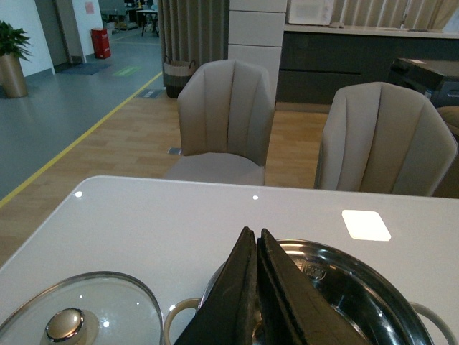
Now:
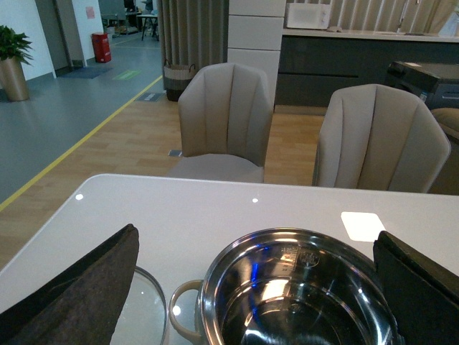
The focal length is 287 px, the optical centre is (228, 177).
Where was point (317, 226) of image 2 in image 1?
[320, 232]
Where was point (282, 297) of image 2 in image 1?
hidden
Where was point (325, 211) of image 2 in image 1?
[330, 216]
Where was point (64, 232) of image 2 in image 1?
[57, 238]
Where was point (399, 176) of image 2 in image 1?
[404, 177]
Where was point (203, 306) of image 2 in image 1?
hidden
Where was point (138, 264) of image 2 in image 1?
[131, 274]
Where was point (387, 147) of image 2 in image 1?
[392, 147]
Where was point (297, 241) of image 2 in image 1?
[303, 253]
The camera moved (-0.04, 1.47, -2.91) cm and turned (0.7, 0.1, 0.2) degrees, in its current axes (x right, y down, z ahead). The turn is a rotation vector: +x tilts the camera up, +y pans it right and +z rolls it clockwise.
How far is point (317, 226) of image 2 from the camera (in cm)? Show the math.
Match in image 1: (320, 232)
Lens distortion: small
Corrected for the turn = (320, 232) rotated by (-0.7, -0.1, -0.2) degrees = (320, 235)
Parallax in y = 235 - 226 = 9 px, too small to triangulate
Estimated depth ≈ 65.5 cm
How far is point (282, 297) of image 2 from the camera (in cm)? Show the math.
Match in image 1: hidden, so can't triangulate
Estimated depth ≈ 42.6 cm
